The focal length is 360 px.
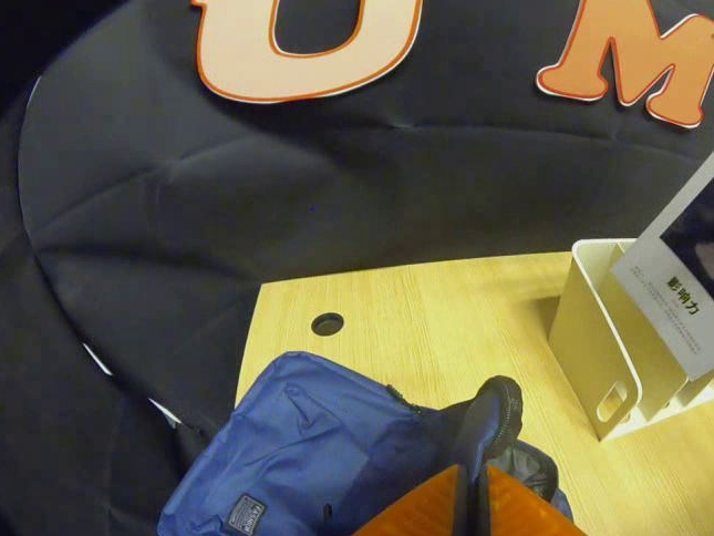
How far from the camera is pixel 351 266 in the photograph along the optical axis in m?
0.700

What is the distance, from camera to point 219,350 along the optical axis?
30.28 inches

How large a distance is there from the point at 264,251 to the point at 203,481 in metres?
0.461

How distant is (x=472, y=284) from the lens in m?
0.642

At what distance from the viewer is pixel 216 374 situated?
2.603ft

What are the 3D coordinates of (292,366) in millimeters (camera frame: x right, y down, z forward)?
(-79, 123, 392)

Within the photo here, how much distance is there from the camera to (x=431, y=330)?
0.564 metres

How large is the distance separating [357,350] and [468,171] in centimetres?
36.8

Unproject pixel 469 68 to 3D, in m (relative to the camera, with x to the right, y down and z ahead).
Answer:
(0.117, -0.307, 0.384)

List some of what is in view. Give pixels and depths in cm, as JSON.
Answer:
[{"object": "schoolbag", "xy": [289, 469], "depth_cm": 29.7}, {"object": "bookshelf", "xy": [616, 364], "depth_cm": 31.1}, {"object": "bench", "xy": [444, 330], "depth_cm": 55.9}]

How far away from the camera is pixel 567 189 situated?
53.5 cm

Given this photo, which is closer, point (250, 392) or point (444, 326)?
point (250, 392)

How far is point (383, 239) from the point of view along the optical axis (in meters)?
0.645

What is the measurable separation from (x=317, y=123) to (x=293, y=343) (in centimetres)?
39.6

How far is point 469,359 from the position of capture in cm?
50.0

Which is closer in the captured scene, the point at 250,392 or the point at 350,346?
the point at 250,392

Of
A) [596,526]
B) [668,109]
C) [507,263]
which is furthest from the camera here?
[507,263]

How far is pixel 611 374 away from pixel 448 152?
418 millimetres
